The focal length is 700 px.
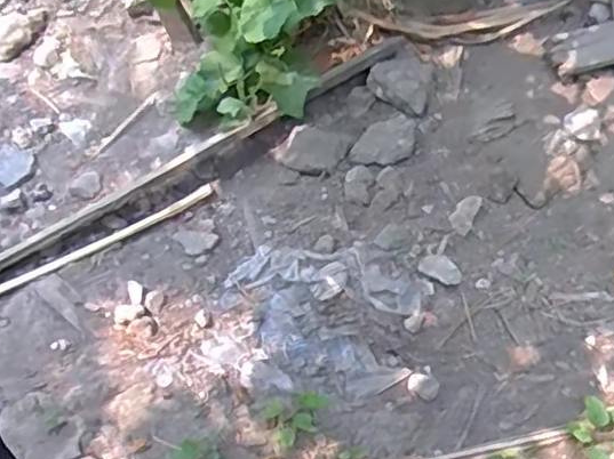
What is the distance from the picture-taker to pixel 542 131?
119.5 cm

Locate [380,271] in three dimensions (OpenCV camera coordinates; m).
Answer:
(0.117, 0.068, 1.103)

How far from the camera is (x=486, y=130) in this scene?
47.89 inches

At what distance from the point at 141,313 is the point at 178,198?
24.2cm

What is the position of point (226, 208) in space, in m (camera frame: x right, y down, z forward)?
(-0.141, -0.036, 1.240)

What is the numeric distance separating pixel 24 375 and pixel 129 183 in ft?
1.28

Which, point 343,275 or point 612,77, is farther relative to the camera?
point 612,77

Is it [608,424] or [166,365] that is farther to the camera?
[166,365]

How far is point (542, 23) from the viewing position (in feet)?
4.25

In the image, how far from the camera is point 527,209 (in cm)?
113.5

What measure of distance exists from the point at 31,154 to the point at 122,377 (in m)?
0.57

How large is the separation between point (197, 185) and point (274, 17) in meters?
0.33

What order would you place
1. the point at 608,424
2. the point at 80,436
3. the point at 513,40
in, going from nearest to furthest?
the point at 608,424, the point at 80,436, the point at 513,40

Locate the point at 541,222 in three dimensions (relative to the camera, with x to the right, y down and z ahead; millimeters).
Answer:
(379, -11, 1119)

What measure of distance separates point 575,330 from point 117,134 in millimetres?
913

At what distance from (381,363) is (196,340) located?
0.29m

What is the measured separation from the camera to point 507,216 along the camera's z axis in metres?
1.13

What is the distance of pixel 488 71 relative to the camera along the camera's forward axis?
1.30 meters

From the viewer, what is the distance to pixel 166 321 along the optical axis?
1.11m

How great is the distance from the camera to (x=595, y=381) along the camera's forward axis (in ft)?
3.10

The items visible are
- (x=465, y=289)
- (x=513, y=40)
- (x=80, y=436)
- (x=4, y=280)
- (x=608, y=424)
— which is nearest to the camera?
(x=608, y=424)

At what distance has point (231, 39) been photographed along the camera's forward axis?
121.3 centimetres

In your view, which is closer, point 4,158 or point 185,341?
point 185,341
